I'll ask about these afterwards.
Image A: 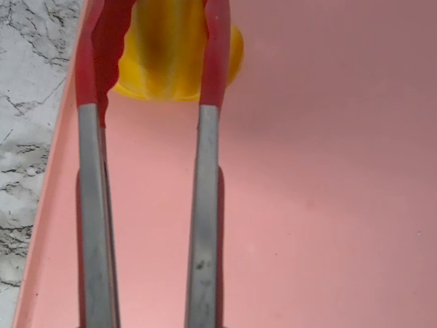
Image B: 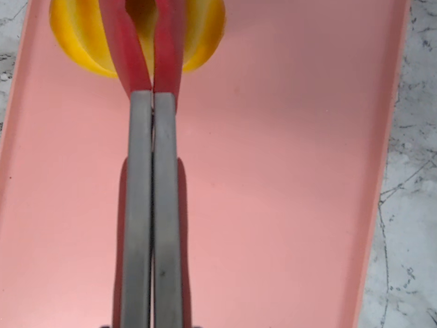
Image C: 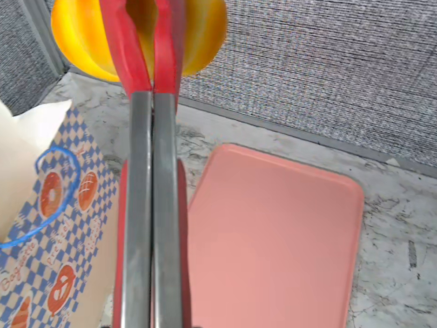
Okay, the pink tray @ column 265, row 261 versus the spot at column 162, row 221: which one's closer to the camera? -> spot at column 162, row 221
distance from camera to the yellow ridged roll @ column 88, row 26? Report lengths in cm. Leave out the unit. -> 11.9
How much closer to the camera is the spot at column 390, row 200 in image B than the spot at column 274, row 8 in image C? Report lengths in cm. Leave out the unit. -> 29.0
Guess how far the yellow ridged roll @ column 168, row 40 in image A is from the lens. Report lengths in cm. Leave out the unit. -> 15.7
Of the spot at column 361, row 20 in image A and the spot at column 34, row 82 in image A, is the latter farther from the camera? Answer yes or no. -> No
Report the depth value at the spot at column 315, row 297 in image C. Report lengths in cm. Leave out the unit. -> 49.9
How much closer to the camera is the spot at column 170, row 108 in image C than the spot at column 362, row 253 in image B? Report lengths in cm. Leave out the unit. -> 14.1
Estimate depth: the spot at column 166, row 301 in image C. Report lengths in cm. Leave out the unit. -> 8.2
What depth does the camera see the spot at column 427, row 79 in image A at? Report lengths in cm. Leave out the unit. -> 22.4
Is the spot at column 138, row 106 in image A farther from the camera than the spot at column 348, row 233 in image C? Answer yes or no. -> No
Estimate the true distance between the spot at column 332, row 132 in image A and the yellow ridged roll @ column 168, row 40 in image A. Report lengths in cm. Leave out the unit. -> 11.7
